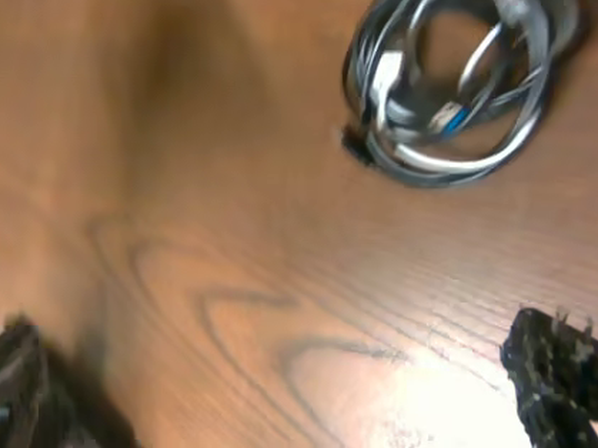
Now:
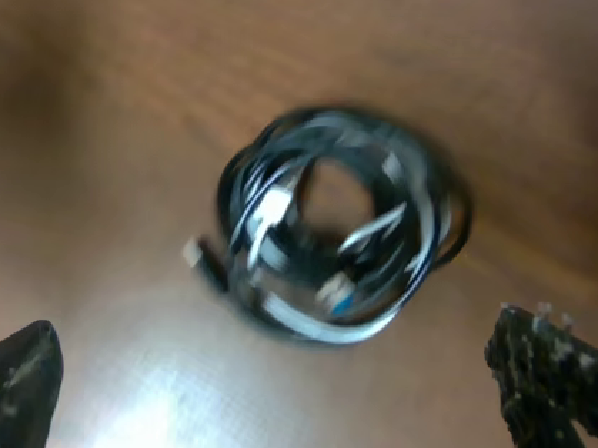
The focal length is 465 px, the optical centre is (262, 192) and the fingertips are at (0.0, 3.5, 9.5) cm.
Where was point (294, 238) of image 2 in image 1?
[416, 92]
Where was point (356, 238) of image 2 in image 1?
[468, 71]
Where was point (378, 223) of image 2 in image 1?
[480, 50]
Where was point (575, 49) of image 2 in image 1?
out of view
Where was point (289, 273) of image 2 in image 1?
[415, 123]
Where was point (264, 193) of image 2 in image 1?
[376, 61]
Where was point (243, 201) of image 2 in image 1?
[360, 75]
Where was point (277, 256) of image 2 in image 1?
[404, 112]
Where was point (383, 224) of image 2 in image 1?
[483, 49]
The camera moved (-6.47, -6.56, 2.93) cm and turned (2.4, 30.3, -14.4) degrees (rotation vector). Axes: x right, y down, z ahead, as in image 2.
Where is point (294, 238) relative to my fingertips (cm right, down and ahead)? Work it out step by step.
Same point in image 1: (416, 92)
Lens distortion: small
With the camera's turn undone = (416, 92) rotated by (-2.4, -30.3, 14.4) degrees = (182, 125)
Shift in y = 125 - 238 = -113 px
Pixels from centre = 125 - 192 = -67 px
Depth = (focal length · move down - pixels from centre · move ahead) / shift = (465 · (-6.56) - (-67) · 2.93) / (-113) = (-3050.4 - (-196.31)) / (-113) = -2854.09 / (-113) = 25.3 cm
Right of the camera = (x - centre x) · depth / focal length = (294 - 262) · 25.3 / 465 = 1.7 cm
Down from the camera = (y - centre y) · depth / focal length = (238 - 192) · 25.3 / 465 = 2.5 cm
From the fingertips = (right, down, depth) - fingertips = (1.7, 2.5, 25.3) - (0.0, 3.5, 9.5) = (1.7, -1.0, 15.8) cm
If I closed now, would that point be between the fingertips? no
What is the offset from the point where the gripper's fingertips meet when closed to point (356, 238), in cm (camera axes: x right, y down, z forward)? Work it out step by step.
Same point in image 1: (468, 71)
Lens distortion: small
With the camera's turn undone = (468, 71) rotated by (-2.4, -30.3, 14.4) degrees = (230, 122)
Shift in x = 230 - 356 = -126 px
Pixels from centre = 230 - 262 = -32 px
Depth = (focal length · move right - pixels from centre · move ahead) / shift = (465 · (-6.47) - (-32) · 2.93) / (-126) = (-3008.55 - (-93.76)) / (-126) = -2914.79 / (-126) = 23.1 cm
Right of the camera = (x - centre x) · depth / focal length = (356 - 262) · 23.1 / 465 = 4.7 cm
Down from the camera = (y - centre y) · depth / focal length = (238 - 192) · 23.1 / 465 = 2.3 cm
From the fingertips = (right, down, depth) - fingertips = (4.7, 2.3, 23.1) - (0.0, 3.5, 9.5) = (4.7, -1.2, 13.6) cm
If I closed now, would that point be between the fingertips? no
